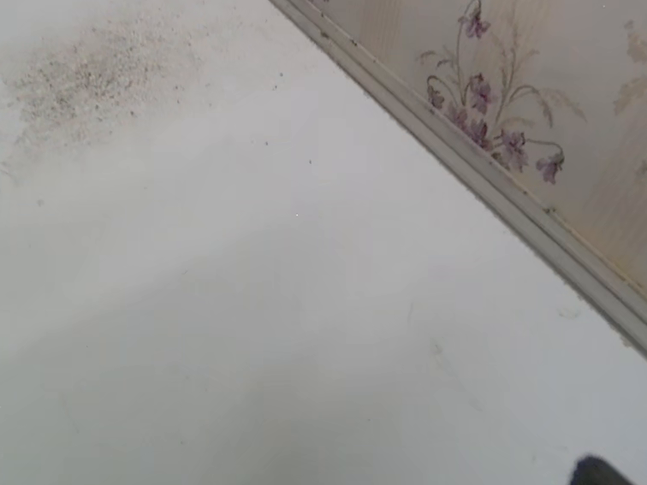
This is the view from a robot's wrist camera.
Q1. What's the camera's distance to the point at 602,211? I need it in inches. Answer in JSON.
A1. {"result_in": 13.7}

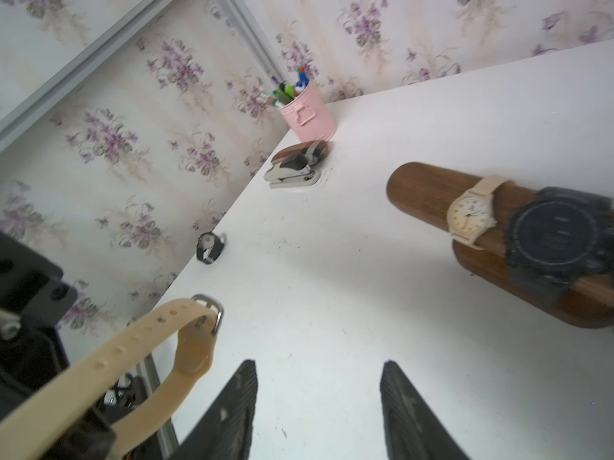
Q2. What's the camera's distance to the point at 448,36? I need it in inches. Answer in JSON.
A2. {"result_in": 17.9}

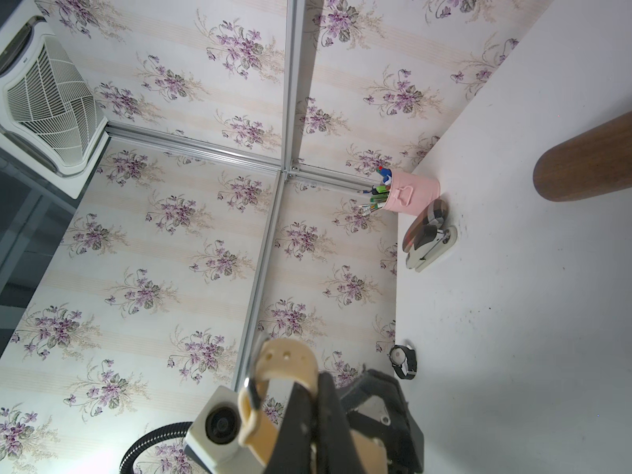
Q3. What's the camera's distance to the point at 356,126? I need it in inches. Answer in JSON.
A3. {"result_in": 28.0}

